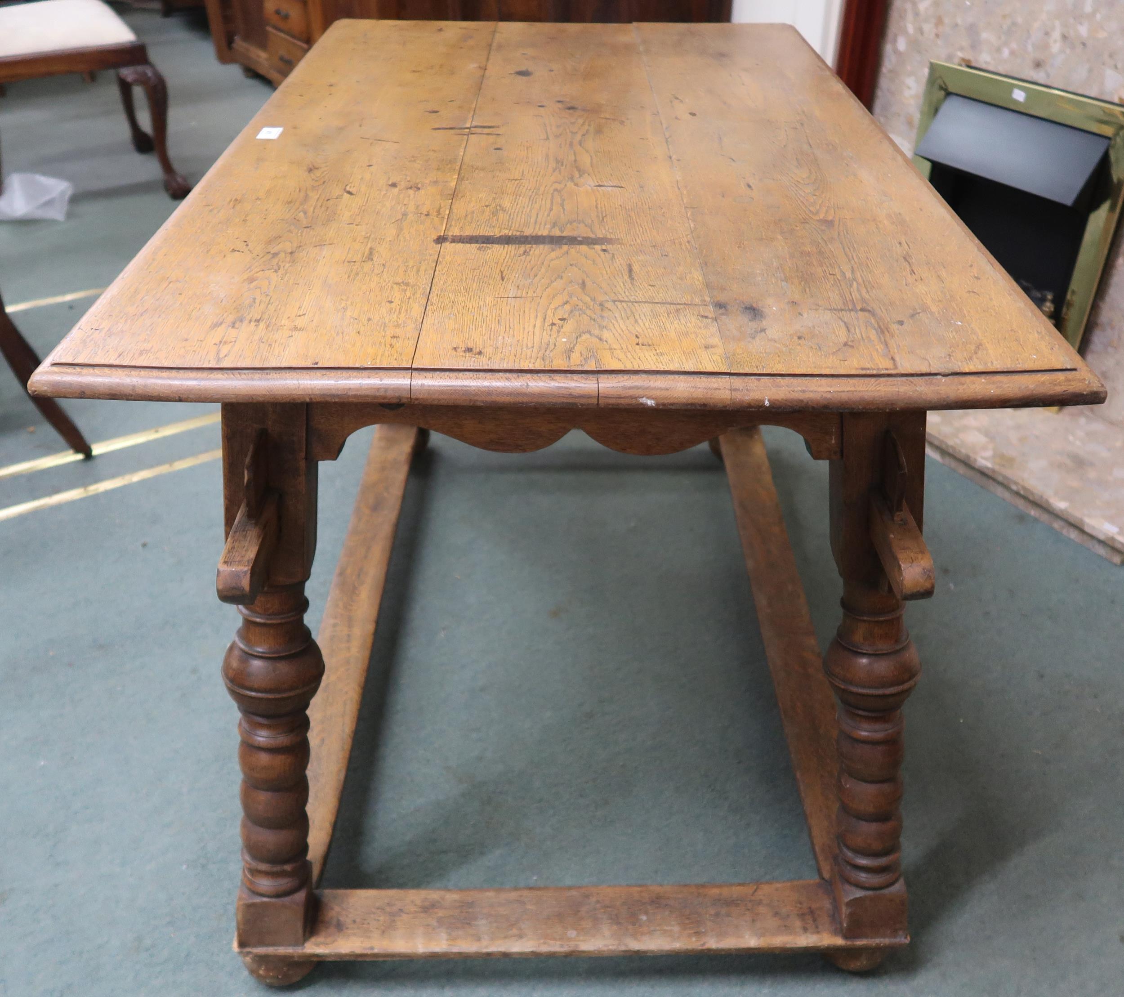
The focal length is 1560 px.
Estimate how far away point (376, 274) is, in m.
1.77
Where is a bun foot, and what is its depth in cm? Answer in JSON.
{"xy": [277, 969], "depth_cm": 190.8}
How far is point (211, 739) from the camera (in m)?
2.28
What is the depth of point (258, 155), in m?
2.12
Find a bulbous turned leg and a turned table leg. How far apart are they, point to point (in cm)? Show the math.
Bulbous turned leg: at (873, 682), depth ≈ 181.8 cm
Turned table leg: at (272, 667), depth ≈ 180.8 cm
Gap in the image plane ≈ 69.7 cm
Depth gap = 181.8 − 180.8 = 1.0 cm
Straight-line distance = √(gap in the image plane² + depth gap²) = √(69.7² + 1.0²) = 69.7 cm
